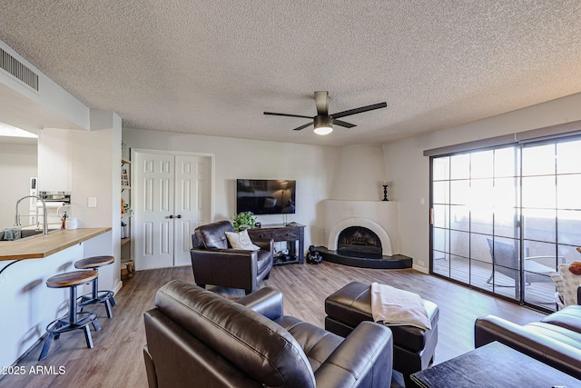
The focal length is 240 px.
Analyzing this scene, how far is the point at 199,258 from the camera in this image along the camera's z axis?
3.19 meters

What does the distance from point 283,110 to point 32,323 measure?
318cm

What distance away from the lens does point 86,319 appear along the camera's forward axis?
2.22 metres

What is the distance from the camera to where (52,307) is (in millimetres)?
2330

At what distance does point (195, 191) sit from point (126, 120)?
61.2 inches

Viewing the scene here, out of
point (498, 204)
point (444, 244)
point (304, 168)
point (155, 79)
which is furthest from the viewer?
point (304, 168)

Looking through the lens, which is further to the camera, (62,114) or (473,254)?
(473,254)

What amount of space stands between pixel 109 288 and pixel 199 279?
1.10 m

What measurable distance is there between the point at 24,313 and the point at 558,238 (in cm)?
526

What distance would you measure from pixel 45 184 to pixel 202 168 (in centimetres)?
214

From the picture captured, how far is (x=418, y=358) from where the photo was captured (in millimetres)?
1571

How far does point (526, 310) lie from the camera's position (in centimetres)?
282

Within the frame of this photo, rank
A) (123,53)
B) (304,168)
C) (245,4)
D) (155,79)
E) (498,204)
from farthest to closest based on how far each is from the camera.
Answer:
(304,168)
(498,204)
(155,79)
(123,53)
(245,4)

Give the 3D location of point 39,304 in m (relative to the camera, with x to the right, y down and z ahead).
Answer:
(-2.21, 0.98, 2.14)

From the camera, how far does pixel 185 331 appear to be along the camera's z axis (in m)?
1.01

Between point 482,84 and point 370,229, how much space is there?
302cm

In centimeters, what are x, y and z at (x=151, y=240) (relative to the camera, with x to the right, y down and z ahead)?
(-242, 80, 423)

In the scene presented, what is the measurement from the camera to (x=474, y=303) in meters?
2.97

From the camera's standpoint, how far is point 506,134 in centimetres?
311

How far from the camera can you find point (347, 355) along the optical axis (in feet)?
3.59

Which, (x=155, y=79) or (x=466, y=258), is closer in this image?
(x=155, y=79)

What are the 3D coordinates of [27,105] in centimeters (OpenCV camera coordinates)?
(-236, -79, 219)

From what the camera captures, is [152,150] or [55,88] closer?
[55,88]
